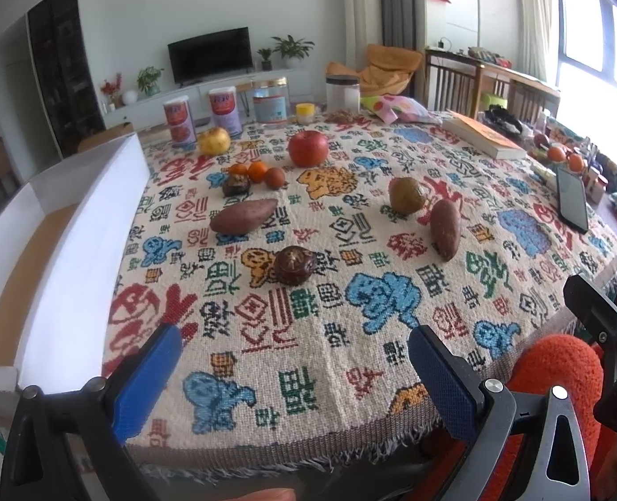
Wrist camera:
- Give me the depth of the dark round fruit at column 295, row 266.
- 10.0 inches
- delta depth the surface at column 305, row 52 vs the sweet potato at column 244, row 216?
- 80.3 inches
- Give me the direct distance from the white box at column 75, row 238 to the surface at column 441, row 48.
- 109.6 inches
